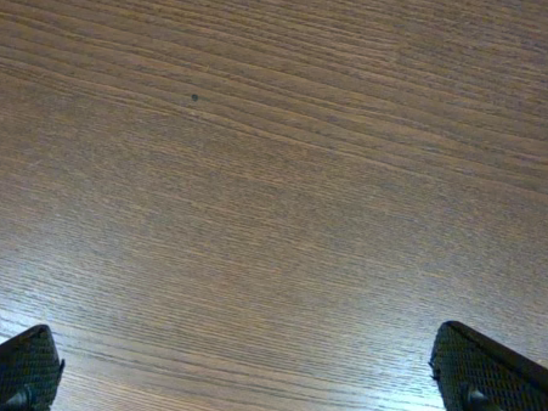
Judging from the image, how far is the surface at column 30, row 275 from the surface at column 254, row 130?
16.7 cm.

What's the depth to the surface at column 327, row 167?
22.0 cm.

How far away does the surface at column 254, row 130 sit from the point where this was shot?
21.7 cm.

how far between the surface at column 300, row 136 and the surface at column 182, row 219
8.2 cm.

